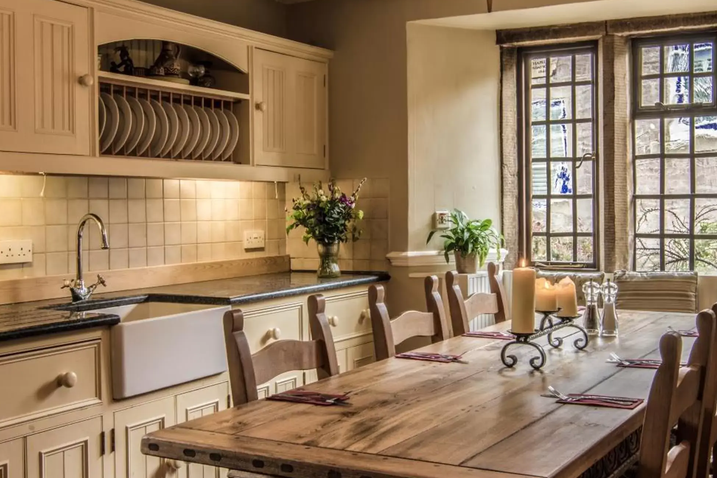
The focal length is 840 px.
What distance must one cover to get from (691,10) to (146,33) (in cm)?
274

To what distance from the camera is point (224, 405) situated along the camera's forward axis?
142 inches

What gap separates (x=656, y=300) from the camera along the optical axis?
4.24 metres

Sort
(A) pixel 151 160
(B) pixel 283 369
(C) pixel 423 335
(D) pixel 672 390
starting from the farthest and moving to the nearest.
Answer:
(A) pixel 151 160, (C) pixel 423 335, (B) pixel 283 369, (D) pixel 672 390

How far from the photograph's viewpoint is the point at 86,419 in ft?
9.94

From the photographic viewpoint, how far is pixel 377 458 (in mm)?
1619

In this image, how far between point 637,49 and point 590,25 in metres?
0.30

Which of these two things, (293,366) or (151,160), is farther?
(151,160)

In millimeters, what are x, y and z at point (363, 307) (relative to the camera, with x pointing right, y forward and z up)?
(29, 4419, -355)

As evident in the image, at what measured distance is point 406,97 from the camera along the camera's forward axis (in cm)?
455

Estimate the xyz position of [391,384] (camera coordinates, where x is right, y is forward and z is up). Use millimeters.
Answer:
(89, 2264, -389)

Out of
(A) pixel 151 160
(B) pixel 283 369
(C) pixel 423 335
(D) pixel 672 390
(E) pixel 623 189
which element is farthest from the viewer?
(E) pixel 623 189

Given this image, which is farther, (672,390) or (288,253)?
(288,253)

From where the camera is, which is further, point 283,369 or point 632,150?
point 632,150

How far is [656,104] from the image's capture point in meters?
4.50

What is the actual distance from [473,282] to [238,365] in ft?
8.58

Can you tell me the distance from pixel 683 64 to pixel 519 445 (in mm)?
3393

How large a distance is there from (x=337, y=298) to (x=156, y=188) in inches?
40.2

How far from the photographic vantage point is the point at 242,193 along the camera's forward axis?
466 cm

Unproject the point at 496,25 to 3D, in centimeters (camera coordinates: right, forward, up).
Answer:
(79, 475, 123)

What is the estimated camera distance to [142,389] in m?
3.20

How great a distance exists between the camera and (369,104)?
4.68 m

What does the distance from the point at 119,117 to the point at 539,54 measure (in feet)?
7.99
